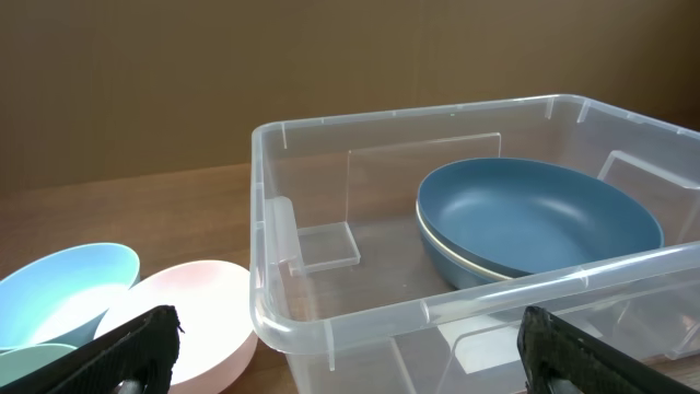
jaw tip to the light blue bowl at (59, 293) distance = 0.367 m
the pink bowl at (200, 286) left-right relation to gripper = left
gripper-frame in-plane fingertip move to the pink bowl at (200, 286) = 0.133 m left, 0.135 m down
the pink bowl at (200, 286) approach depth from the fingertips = 0.175 m
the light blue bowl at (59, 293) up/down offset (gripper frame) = 0.155 m down
